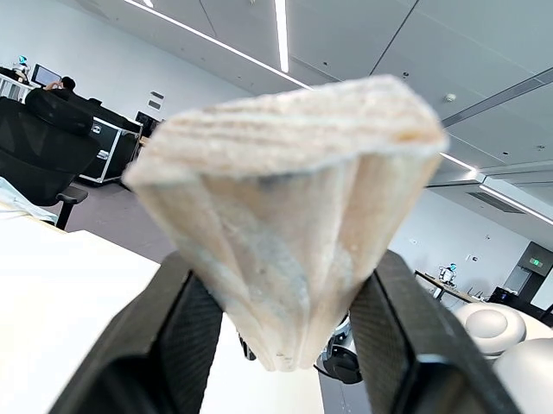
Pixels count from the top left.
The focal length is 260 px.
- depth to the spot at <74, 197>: 117 cm
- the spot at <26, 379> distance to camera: 30 cm
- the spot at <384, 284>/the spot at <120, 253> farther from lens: The spot at <120, 253>
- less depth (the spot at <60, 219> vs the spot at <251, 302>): The spot at <251, 302>
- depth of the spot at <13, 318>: 37 cm
